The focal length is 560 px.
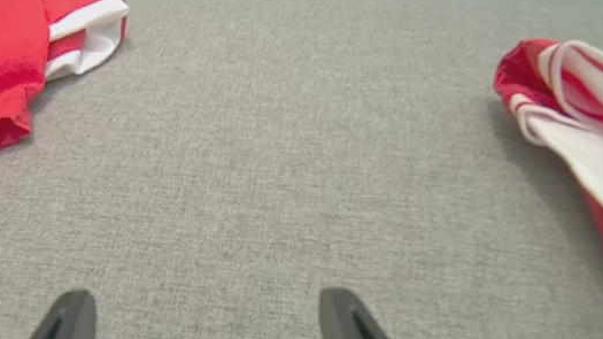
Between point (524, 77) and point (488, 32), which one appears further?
point (488, 32)

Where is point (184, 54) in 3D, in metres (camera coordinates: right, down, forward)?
(-0.063, -0.061, 0.307)

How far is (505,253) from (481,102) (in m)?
0.09

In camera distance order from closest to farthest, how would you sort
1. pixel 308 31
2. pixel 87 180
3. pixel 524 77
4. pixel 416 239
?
1. pixel 416 239
2. pixel 87 180
3. pixel 524 77
4. pixel 308 31

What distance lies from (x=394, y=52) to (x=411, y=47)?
11 mm

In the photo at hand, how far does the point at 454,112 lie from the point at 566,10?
16.5 centimetres

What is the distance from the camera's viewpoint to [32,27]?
0.883 feet

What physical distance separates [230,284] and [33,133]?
5.05 inches

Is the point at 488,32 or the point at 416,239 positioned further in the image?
the point at 488,32

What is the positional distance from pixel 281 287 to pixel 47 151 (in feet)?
0.41

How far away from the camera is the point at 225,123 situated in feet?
0.82

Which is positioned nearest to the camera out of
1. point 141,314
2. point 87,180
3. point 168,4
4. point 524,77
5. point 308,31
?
point 141,314

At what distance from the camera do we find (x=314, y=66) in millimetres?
295

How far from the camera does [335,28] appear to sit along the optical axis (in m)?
0.34

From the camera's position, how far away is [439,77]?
28.5 centimetres

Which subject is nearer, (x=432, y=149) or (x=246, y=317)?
(x=246, y=317)

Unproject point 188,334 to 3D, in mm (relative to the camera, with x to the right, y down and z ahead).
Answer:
(-33, 49, 160)

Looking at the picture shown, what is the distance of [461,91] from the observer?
0.28 m

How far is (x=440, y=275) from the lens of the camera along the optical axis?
0.597ft

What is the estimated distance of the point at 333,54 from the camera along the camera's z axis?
0.31 metres

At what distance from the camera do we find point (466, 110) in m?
0.26

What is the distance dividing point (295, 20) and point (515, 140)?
0.16 metres

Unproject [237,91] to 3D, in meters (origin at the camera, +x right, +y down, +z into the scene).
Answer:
(-0.031, -0.036, 0.272)
